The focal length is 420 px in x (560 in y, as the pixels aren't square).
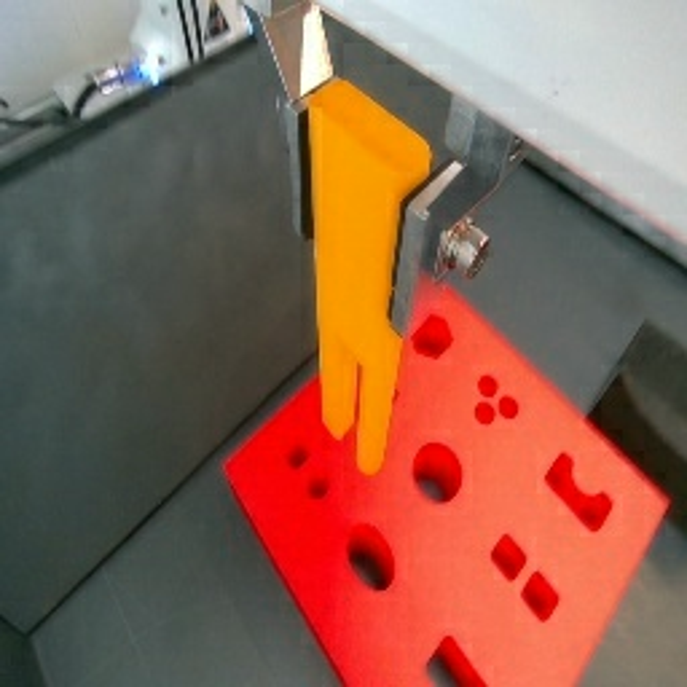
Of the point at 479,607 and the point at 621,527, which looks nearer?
the point at 479,607

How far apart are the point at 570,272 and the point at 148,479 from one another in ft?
1.506

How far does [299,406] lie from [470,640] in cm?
17.0

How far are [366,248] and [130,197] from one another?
0.262 meters

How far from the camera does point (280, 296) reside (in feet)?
1.282

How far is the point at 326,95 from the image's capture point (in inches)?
4.82

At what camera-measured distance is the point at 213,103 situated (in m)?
0.352

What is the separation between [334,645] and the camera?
0.259 meters

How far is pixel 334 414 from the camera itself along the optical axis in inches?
8.48

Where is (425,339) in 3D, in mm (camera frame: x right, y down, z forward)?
(84, -5, 393)

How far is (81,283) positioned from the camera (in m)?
0.310

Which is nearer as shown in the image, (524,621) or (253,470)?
(524,621)

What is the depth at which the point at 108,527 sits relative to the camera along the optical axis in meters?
0.328

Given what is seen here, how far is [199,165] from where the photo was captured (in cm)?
34.8

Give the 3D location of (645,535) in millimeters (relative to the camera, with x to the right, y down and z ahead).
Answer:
(214, 98, 288)

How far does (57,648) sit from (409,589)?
256 millimetres

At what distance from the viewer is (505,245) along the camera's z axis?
49.0cm

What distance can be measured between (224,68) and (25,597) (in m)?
0.345

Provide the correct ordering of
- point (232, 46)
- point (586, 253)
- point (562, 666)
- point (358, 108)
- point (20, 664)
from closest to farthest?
1. point (358, 108)
2. point (562, 666)
3. point (20, 664)
4. point (232, 46)
5. point (586, 253)

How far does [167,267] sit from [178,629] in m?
0.209

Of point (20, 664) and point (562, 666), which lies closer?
point (562, 666)

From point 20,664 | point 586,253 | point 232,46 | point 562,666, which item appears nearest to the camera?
point 562,666

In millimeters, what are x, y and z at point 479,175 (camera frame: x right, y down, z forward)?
(33, -30, 98)
